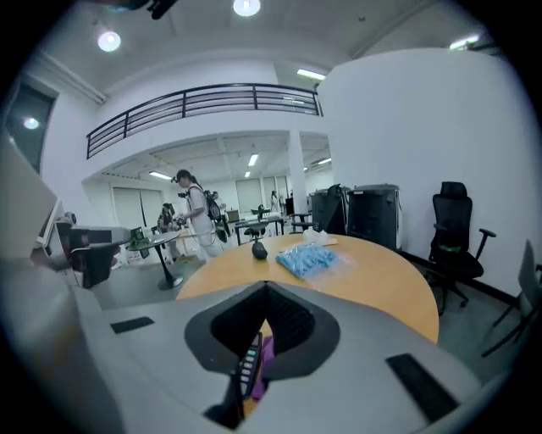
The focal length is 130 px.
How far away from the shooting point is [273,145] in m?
3.50

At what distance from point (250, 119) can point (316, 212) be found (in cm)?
215.1

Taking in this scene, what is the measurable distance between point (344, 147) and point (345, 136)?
9.12 inches

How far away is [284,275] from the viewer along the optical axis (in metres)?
0.48

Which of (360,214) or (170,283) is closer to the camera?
(360,214)

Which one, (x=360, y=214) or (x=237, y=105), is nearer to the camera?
(x=360, y=214)

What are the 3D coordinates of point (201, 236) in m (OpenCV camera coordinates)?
(-0.912, 0.230, 1.626)

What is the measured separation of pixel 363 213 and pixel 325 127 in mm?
2317

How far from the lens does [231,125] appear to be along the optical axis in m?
2.01

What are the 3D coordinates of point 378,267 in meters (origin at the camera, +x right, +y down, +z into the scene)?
(0.451, 0.197, 0.407)

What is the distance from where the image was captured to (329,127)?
231.2 cm

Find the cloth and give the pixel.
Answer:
(265, 347)

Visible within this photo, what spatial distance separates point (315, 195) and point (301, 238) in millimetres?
1498

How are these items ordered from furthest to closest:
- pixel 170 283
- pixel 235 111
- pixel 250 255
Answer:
pixel 235 111, pixel 170 283, pixel 250 255

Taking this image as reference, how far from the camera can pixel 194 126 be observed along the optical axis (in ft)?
6.04

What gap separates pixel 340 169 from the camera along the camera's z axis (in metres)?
2.33

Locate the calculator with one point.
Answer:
(248,366)

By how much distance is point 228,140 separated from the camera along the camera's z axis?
2779 millimetres

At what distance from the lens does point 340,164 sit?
230.4 cm
